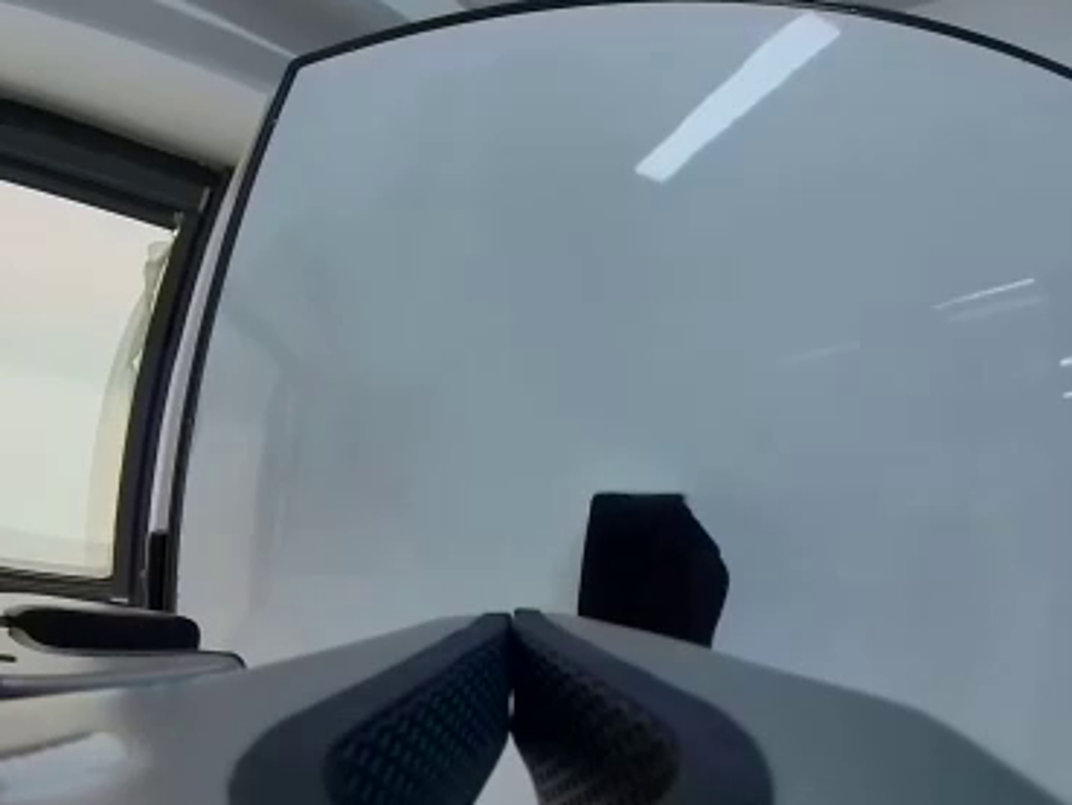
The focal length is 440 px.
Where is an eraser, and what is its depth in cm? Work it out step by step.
Pixel: (655, 568)
Endpoints: (584, 548), (727, 577)
Apparent span = sqrt((727 - 584)^2 + (577 - 548)^2) = 146 px
True span ≈ 7.9 cm
Depth = focal length * true span / apparent span = 440 * 7.9 / 146 = 23.8 cm
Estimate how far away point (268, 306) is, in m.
0.37
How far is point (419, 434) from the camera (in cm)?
30.9
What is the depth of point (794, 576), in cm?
23.3
